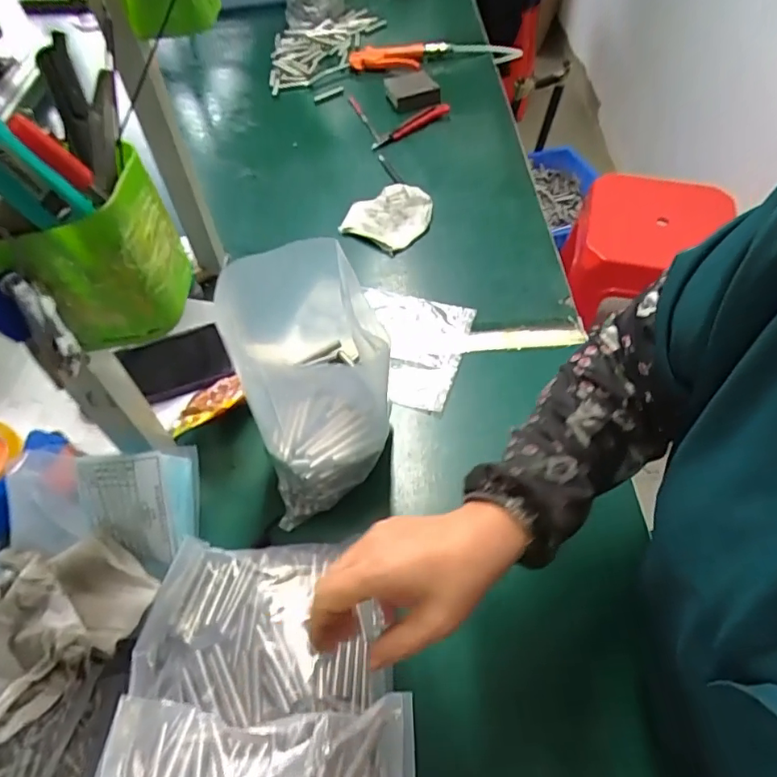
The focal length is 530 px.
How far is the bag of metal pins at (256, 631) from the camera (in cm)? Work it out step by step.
Opposite edges: (130, 671), (391, 671)
Real size: about 20.0 cm
Size in pixels = 391 - 130 = 261 px
Depth = focal length * real size / size in pixels = 530 * 20.0 / 261 = 40.6 cm
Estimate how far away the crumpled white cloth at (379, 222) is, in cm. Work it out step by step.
Opposite edges: (343, 218), (431, 218)
Real size: about 12.0 cm
Size in pixels = 431 - 343 = 88 px
Depth = focal length * real size / size in pixels = 530 * 12.0 / 88 = 72.3 cm
